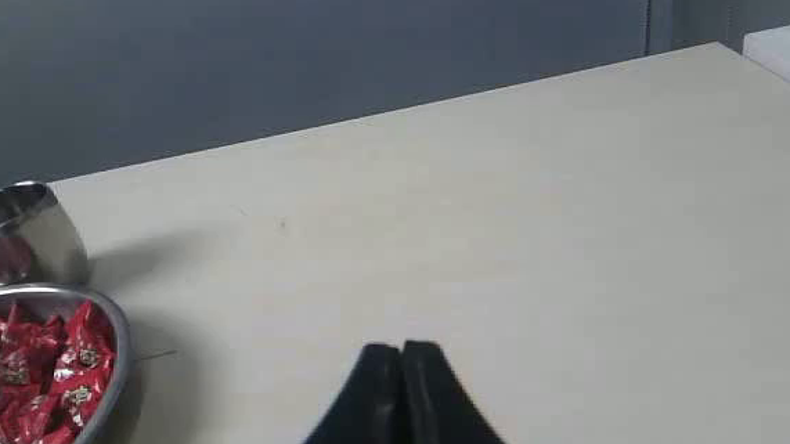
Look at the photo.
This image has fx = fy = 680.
Input: If the candies stays perfectly still, does the gripper have to move to the right to line up with it? Answer yes or no.
Output: No.
Input: Is the cup situated to the left of the gripper? Answer yes or no.
Output: Yes.
Input: On screen, relative to the cup, is the candies up or down?
Output: Down.
